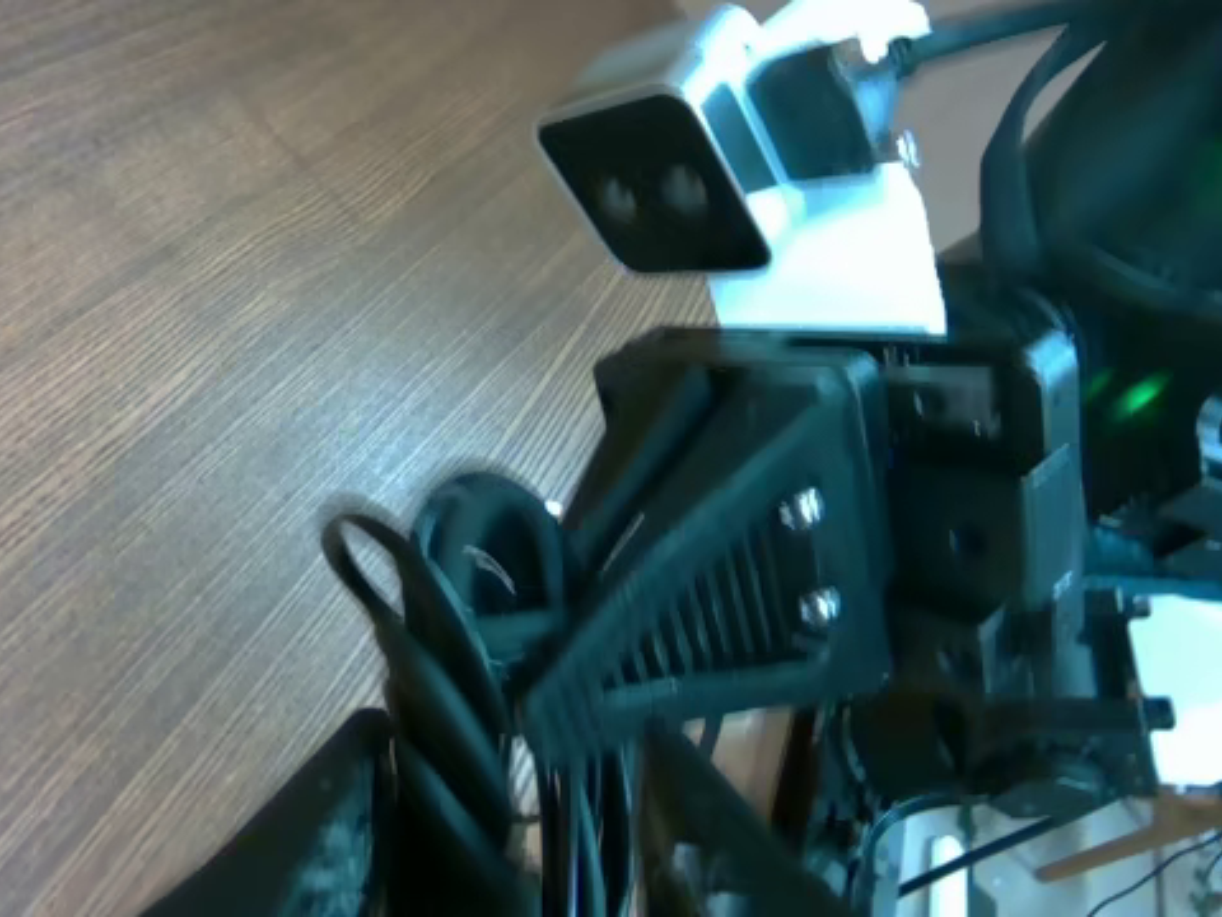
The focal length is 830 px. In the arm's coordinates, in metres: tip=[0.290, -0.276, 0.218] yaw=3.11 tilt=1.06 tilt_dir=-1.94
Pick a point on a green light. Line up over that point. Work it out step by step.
Green light: at (1141, 396)
Where the gripper would land: (512, 753)
Offset right in the picture ≈ 0.133 m
Offset up in the picture ≈ 0.079 m
Picture right, in the arm's axes = (cos(yaw), sin(yaw)) = (cos(3.11), sin(3.11)) = (-1.000, 0.032)
Picture up, in the arm's axes = (-sin(yaw), cos(yaw)) = (-0.032, -1.000)
Move = offset right * picture right + offset up * picture up = 0.133 * (-1.000, 0.032) + 0.079 * (-0.032, -1.000) = (-0.136, -0.075) m
Target = tip + move = (0.290, -0.276) + (-0.136, -0.075) = (0.154, -0.351) m
Distance to move = sqrt((-0.136)^2 + (-0.075)^2) = 0.155 m
Already lined up (within 0.02 m)? 0.155 >= 0.02, so no
